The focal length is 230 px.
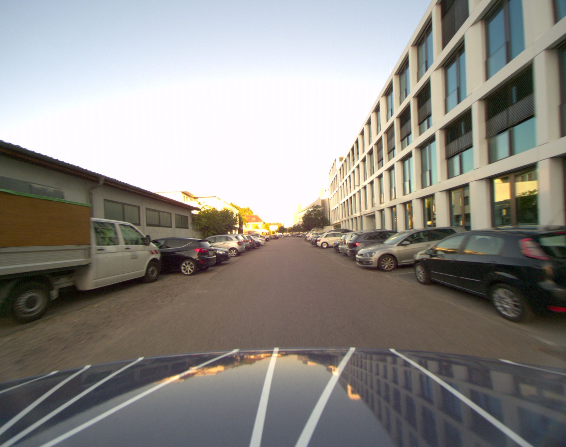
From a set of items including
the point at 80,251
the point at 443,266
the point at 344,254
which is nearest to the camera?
the point at 80,251

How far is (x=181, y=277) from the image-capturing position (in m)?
8.67

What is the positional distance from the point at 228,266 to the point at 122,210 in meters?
5.55

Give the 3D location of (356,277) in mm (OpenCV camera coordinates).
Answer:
(2614, 1955, 8057)

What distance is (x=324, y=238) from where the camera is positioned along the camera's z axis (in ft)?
68.3

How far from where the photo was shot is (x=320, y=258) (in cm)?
1383

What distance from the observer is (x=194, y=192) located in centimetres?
4882

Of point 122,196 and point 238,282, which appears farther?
point 122,196

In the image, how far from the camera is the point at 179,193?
4474 cm

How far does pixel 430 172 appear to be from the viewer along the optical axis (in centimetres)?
1447

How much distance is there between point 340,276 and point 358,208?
25.3 m

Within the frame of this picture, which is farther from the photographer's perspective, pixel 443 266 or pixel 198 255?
pixel 198 255

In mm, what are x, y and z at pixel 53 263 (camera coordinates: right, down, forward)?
(-4197, 739, 3956)

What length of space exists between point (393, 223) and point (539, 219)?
1316 cm

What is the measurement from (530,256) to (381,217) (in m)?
20.8

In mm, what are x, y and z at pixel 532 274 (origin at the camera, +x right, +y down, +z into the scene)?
(3644, 755, 3371)

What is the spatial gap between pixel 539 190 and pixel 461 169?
452 cm

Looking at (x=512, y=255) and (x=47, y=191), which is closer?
(x=512, y=255)

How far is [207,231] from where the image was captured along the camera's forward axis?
794 inches

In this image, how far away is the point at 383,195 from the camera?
2288cm

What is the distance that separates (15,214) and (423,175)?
18.4 m

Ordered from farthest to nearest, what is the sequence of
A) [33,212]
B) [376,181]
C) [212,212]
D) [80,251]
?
[376,181] > [212,212] > [80,251] > [33,212]

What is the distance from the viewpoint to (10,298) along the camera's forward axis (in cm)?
341
